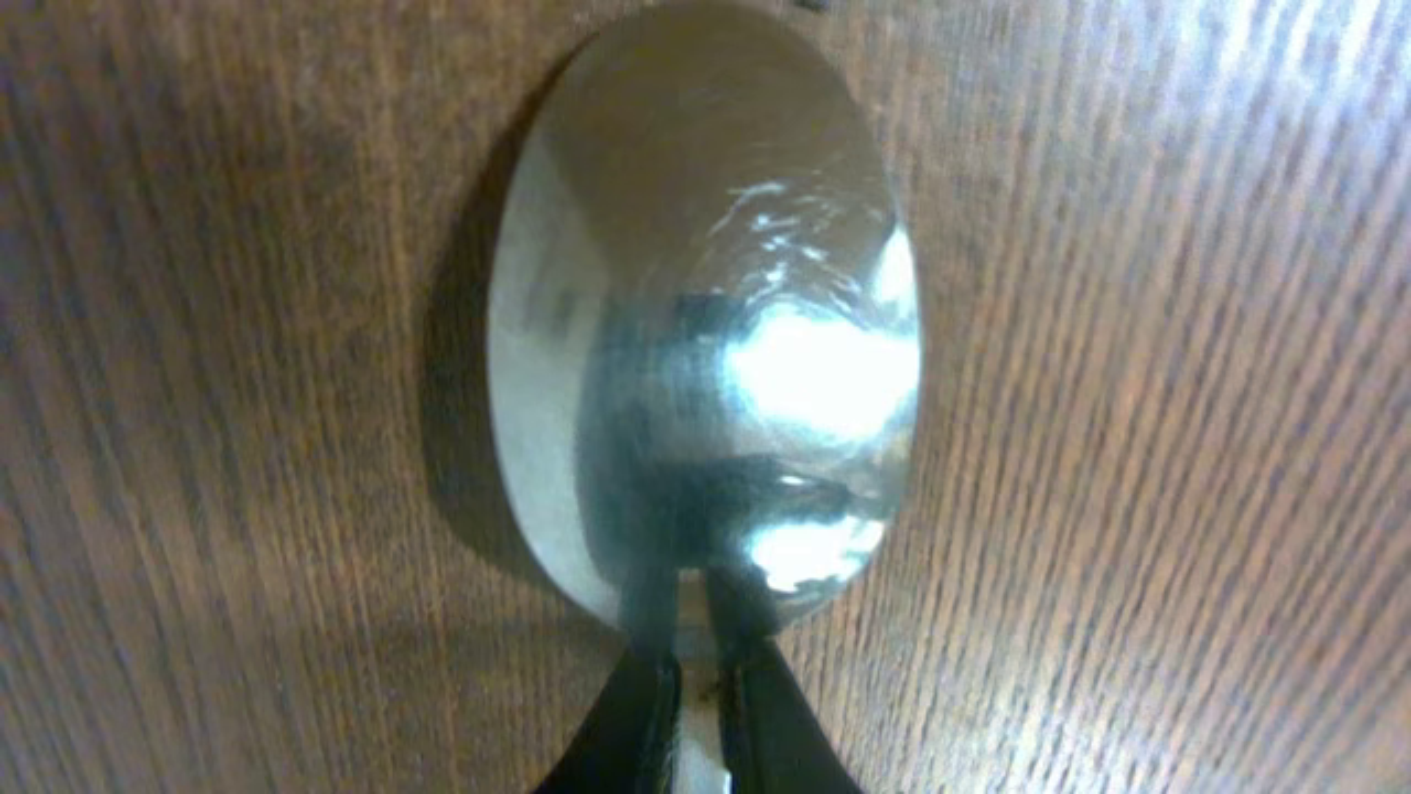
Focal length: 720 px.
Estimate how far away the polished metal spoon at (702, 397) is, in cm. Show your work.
Physical span ≈ 4.5 cm
Endpoints: (492, 397), (916, 397)
Span in the image = 916 - 492 = 424 px
Distance from the camera = focal length * physical span / span in the image = 720 * 4.5 / 424 = 7.6 cm
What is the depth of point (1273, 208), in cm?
7.7
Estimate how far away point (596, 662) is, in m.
0.096
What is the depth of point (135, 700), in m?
0.095
